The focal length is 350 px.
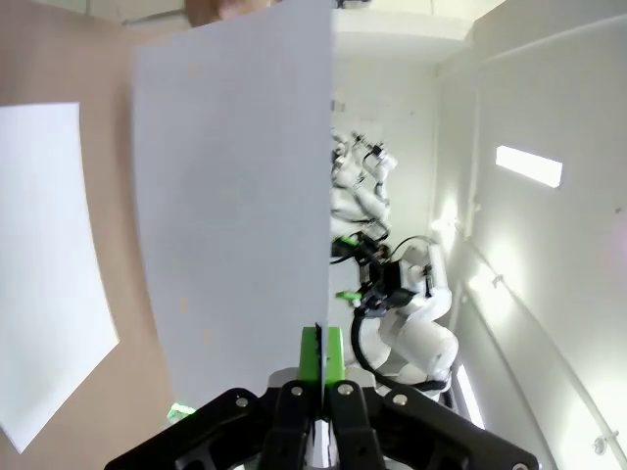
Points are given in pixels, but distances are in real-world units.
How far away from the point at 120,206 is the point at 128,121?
11.4cm

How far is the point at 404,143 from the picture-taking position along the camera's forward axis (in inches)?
196.73

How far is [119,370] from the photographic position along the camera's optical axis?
39.3 cm

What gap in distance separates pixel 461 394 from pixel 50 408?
4525mm

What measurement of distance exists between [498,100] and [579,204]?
5.475 feet

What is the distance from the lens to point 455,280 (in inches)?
178.40

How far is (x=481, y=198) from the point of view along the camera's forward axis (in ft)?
12.197

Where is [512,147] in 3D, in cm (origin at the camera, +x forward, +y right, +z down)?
(295.2, 186.5, -99.4)

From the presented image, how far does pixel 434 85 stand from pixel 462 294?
3.046m

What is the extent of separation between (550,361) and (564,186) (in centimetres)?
137.7

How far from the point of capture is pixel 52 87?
24.9 centimetres

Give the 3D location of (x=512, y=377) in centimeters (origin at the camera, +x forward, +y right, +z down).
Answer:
(283.8, 182.7, 119.6)

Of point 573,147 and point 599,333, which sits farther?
point 573,147

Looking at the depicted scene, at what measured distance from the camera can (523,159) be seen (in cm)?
278.3

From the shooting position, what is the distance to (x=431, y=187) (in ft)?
16.868

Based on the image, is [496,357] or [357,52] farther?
[357,52]

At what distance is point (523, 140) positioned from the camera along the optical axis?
9.066 ft

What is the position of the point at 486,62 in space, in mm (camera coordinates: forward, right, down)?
(3271, 1882, -2120)

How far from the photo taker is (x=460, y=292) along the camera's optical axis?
4302 mm

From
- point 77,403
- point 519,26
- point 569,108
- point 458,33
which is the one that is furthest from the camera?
point 458,33

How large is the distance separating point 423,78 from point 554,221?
129.12 inches

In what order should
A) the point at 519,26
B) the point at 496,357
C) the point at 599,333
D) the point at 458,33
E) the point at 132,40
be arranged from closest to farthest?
the point at 132,40 < the point at 599,333 < the point at 519,26 < the point at 496,357 < the point at 458,33

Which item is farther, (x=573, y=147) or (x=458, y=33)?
(x=458, y=33)
